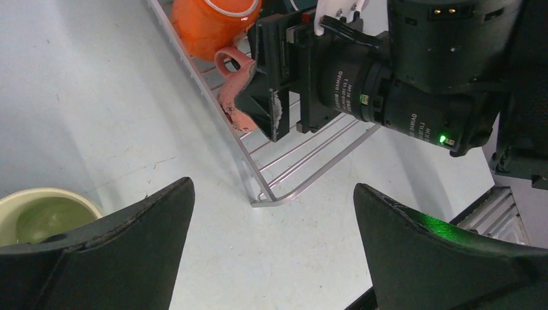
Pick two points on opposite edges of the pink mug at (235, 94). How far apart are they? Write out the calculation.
Actual size ≈ 9.2 cm
Opposite edges: (235, 47), (235, 129)
Size in the image = 129 - 47 = 82 px
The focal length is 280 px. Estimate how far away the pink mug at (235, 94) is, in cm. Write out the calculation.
Depth = focal length * actual size / size in the image = 280 * 9.2 / 82 = 31.4 cm
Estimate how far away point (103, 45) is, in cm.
33.7
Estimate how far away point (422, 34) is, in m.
0.120
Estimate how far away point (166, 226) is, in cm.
11.3
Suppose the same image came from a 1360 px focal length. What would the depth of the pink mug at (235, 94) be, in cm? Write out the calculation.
Depth = focal length * actual size / size in the image = 1360 * 9.2 / 82 = 152.6 cm
